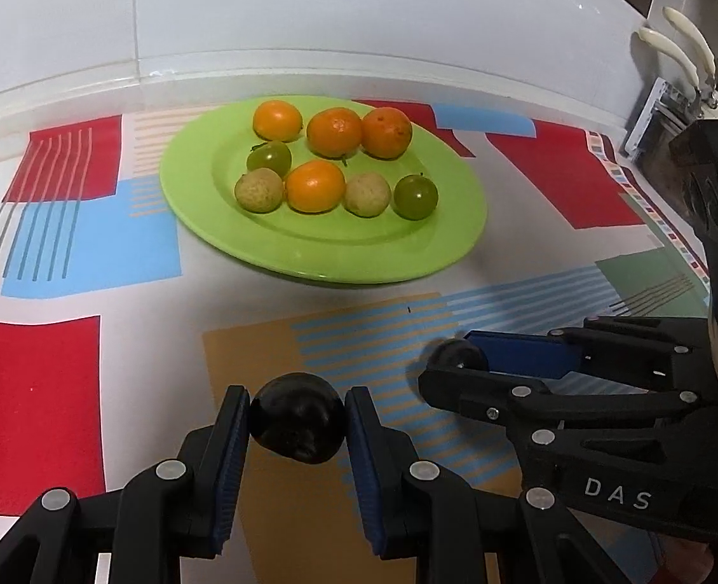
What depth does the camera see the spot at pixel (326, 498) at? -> 132 mm
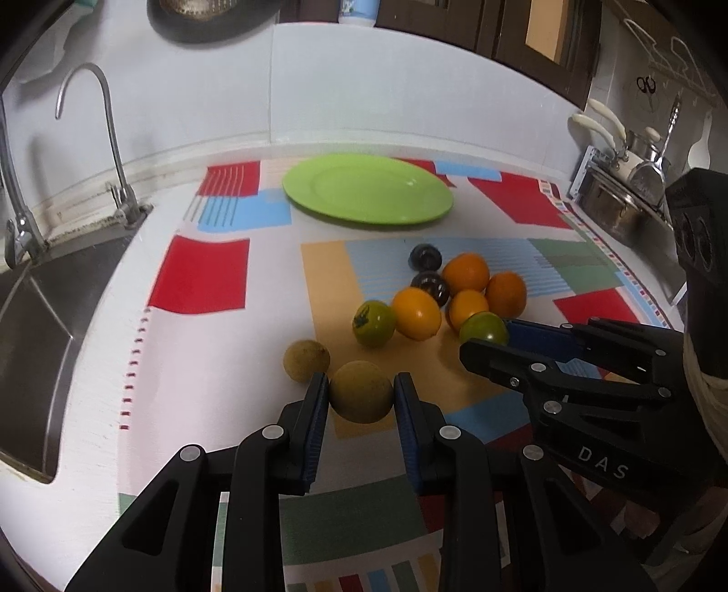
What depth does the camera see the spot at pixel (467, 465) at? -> 61 mm
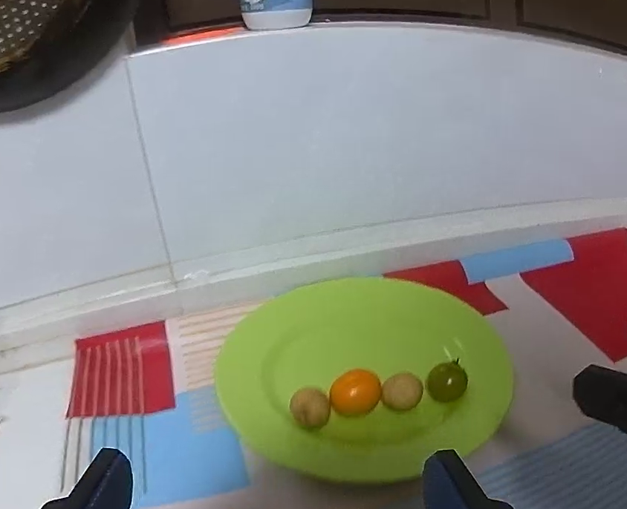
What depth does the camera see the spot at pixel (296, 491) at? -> 244 mm
